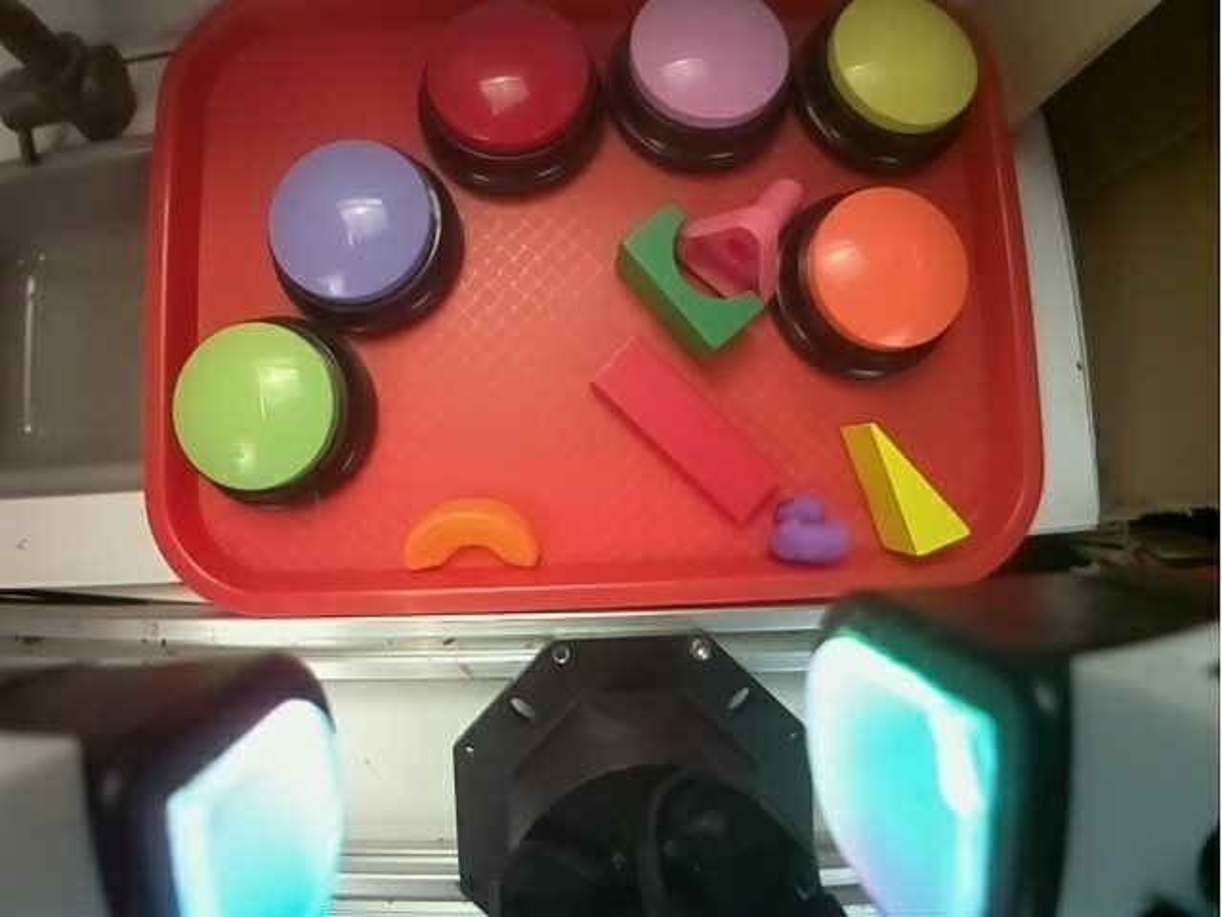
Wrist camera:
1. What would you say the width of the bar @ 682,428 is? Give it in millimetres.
roughly 31 mm
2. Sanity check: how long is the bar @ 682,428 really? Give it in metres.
roughly 0.094 m
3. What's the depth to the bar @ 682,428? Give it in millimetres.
roughly 281 mm
